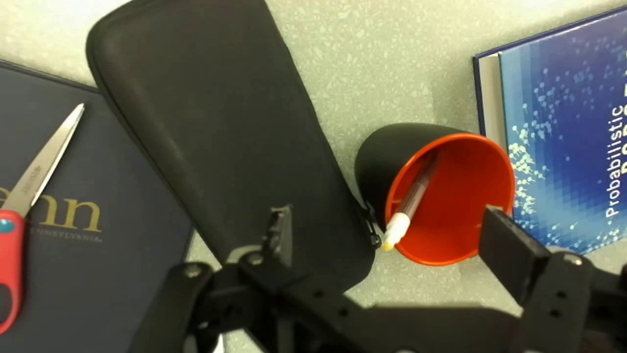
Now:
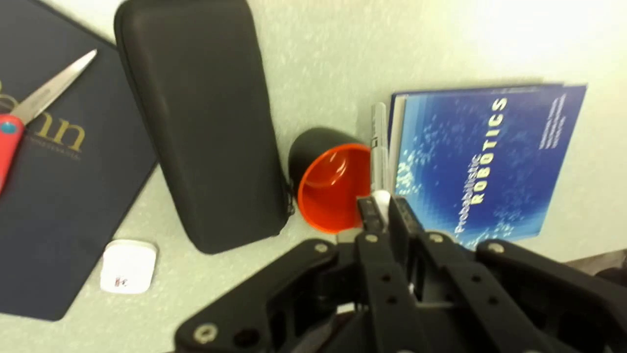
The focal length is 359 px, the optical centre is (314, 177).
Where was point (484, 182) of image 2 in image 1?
out of view
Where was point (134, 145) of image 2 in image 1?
[161, 209]
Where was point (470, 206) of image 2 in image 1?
[621, 177]
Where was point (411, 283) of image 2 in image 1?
on the gripper
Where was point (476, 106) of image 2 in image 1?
[603, 38]
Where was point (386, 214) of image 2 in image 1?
moved
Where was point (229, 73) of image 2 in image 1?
[250, 82]
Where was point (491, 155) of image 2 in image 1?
out of view
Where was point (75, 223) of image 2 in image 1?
[117, 318]
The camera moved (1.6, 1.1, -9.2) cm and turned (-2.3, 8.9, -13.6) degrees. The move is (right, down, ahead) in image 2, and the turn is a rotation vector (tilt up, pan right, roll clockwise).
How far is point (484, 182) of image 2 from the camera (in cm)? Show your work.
Same point in image 1: out of view, so can't triangulate
Depth ≈ 43.2 cm
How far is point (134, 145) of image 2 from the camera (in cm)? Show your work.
Same point in image 1: (161, 209)
Lens distortion: small
Corrected for the turn = (161, 209) rotated by (2.3, -8.9, 13.6) degrees = (89, 150)
Parallax in x = 89 − 134 = -45 px
Pixels from centre = 89 − 314 = -225 px
Depth = (focal length × move right − pixels from centre × move ahead) ÷ parallax = (359 × 1.6 − (-225) × (-9.2)) ÷ (-45) = (574.4 − 2070) ÷ (-45) = -1495.6 ÷ (-45) = 33.2 cm
